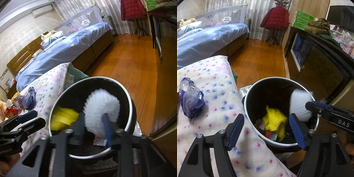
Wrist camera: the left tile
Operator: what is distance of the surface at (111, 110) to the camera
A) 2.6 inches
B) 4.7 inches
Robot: B
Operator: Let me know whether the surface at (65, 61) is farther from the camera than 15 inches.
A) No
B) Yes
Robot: B
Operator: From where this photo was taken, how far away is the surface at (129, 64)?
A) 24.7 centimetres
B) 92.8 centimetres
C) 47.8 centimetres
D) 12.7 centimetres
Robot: B
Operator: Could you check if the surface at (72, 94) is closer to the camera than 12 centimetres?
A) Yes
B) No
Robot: B
